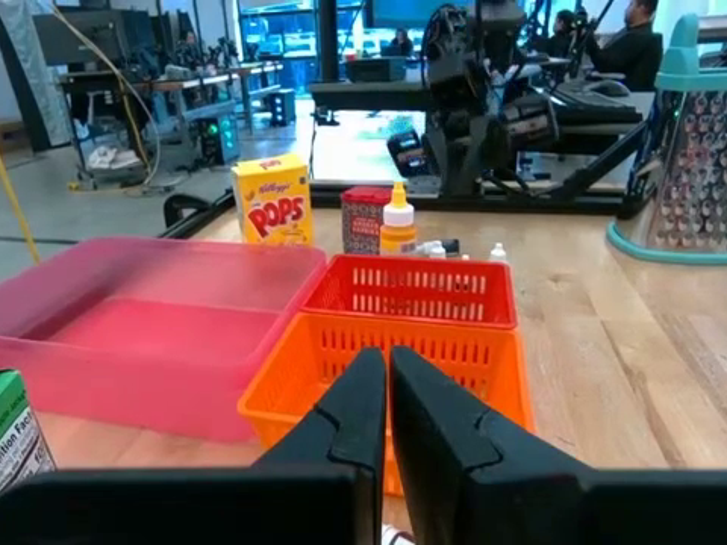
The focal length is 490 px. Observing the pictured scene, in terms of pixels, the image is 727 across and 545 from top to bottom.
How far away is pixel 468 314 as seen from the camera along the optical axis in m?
0.430

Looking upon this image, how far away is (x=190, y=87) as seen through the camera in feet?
15.910

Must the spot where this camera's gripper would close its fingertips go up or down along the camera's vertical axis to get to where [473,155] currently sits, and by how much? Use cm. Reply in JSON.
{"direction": "up", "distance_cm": 14.1}

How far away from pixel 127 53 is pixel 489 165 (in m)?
4.629

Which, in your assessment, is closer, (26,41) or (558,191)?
(558,191)

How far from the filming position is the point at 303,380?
33.4 centimetres

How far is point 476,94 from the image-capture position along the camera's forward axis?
533mm

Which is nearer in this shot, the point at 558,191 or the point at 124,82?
the point at 558,191

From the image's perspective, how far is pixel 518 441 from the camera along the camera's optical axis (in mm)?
65

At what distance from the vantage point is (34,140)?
530.5 cm

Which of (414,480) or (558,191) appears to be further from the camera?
(558,191)

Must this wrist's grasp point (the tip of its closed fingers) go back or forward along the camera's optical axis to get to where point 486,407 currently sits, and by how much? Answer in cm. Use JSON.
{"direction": "back", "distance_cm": 3.4}

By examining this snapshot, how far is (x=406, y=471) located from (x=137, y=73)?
5.070 meters

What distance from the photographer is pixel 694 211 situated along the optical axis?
52.7cm

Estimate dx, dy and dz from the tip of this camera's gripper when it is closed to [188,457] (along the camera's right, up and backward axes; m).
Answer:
(-0.114, -0.096, -0.189)

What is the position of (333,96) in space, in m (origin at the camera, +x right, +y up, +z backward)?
(-0.074, 0.437, -1.215)

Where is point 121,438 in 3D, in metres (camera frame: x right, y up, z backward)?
(-0.161, -0.110, -0.315)

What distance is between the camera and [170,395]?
0.978ft

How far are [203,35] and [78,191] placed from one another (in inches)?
78.66

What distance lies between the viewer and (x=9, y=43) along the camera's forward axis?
487.2cm

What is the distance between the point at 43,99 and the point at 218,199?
5739 mm

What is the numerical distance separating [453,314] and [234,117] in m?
5.239

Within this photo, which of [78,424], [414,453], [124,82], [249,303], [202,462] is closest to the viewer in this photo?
[414,453]

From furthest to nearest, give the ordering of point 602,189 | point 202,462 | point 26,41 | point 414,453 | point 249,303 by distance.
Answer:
point 26,41, point 602,189, point 249,303, point 202,462, point 414,453

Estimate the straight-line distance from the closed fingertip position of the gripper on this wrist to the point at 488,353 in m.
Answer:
0.230

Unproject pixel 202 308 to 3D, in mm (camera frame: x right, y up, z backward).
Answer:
(-159, -35, -474)

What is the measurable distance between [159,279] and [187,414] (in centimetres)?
21.3
